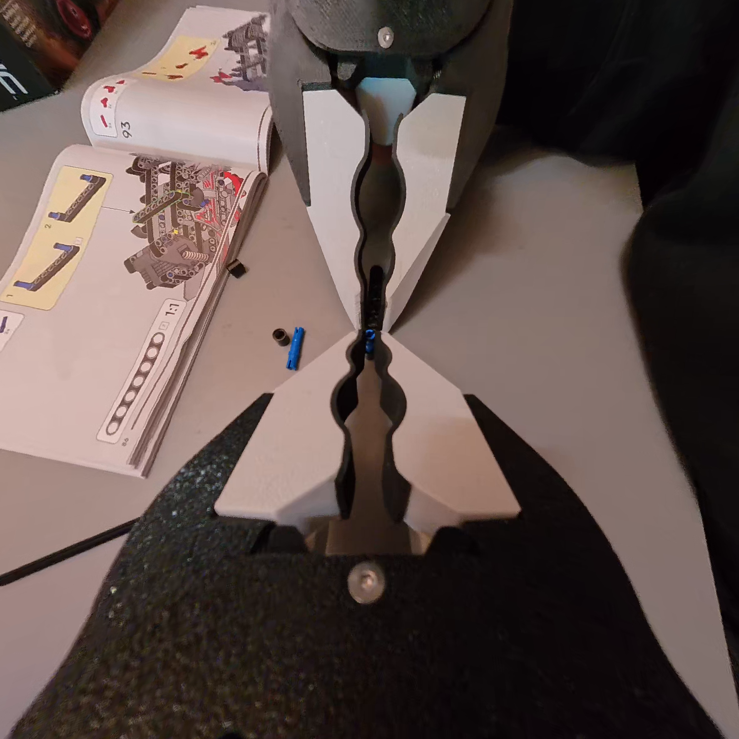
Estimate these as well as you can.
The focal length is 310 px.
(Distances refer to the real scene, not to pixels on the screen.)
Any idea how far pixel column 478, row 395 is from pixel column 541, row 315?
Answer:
0.062 meters.
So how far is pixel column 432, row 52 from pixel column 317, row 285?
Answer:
0.110 meters.
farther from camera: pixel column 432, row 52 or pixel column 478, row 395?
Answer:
Pixel column 478, row 395.
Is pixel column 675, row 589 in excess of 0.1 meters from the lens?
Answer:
Yes.
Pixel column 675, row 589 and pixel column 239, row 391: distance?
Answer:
0.214 meters.
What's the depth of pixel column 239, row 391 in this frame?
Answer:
0.161 meters.
